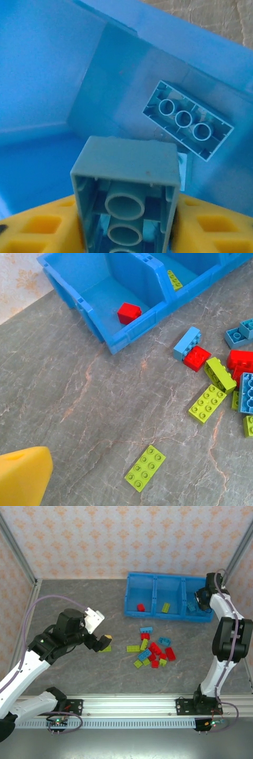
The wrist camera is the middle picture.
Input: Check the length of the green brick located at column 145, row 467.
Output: approximately 6.4 centimeters
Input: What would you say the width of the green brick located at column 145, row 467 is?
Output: approximately 3.3 centimeters
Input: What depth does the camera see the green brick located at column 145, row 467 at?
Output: approximately 31.7 centimeters
